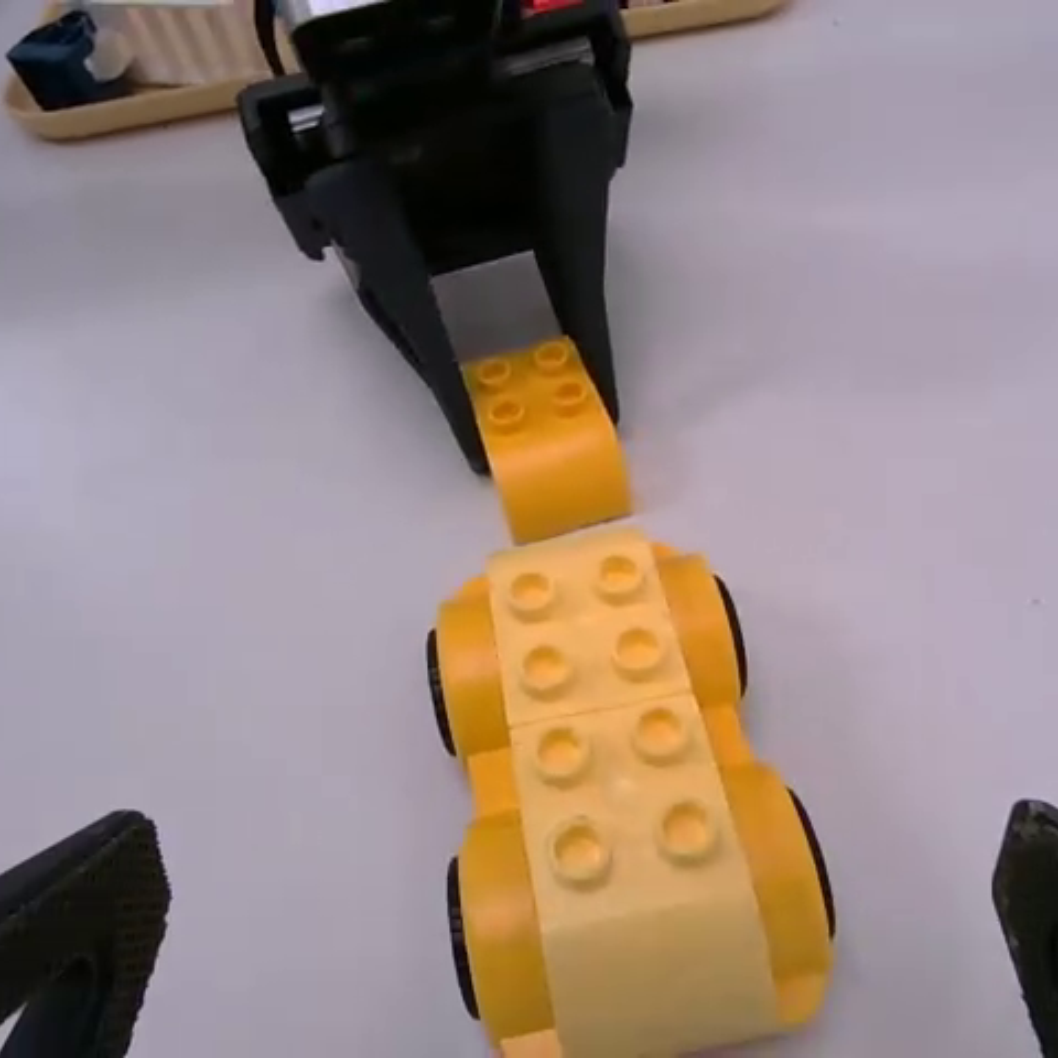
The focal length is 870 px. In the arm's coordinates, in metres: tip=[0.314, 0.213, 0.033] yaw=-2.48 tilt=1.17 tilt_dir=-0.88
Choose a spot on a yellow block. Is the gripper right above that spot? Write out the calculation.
Yellow block: at (547, 428)
Going straight down, the gripper lands at: (597, 954)
Gap right in the image ≈ -0.010 m
Gap up in the image ≈ 0.127 m
Image right, in the arm's axes = (cos(yaw), sin(yaw)) = (cos(-2.48), sin(-2.48)) = (-0.789, -0.614)
Image up, in the arm's axes = (-sin(yaw), cos(yaw)) = (0.614, -0.789)
Move = gap right × image right + gap up × image up = -0.010 × (-0.789, -0.614) + 0.127 × (0.614, -0.789) = (0.086, -0.094) m
New position = tip + move = (0.314, 0.213) + (0.086, -0.094) = (0.400, 0.119) m
Length of the move = √(0.086² + (-0.094)²) = 0.127 m
Lined up (within 0.02 m)? 0.127 ≥ 0.02, so no
